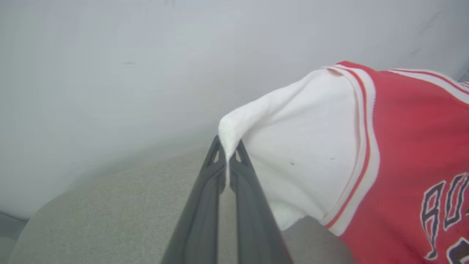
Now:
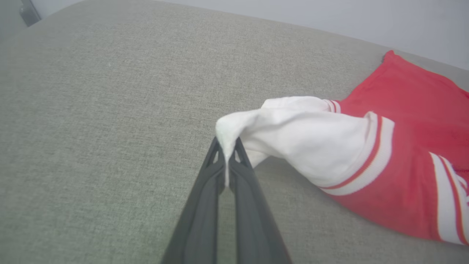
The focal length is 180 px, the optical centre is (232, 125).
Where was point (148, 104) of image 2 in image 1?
out of view
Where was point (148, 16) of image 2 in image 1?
[107, 240]
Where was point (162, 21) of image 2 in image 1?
[123, 243]
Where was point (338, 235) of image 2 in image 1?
out of view
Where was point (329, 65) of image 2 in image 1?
[311, 239]
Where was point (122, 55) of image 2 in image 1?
out of view
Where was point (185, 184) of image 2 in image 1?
out of view
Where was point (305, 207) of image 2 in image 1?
out of view
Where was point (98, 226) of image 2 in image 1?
out of view
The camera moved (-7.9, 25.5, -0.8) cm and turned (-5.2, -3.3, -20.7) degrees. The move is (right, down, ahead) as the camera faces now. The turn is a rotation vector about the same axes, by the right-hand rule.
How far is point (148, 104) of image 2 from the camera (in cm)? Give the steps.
Match in image 1: out of view, so can't triangulate
Estimated depth ≈ 17.5 cm
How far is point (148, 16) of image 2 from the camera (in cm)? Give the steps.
Match in image 1: (107, 240)
Lens distortion: too large to triangulate
Estimated depth ≈ 29.4 cm
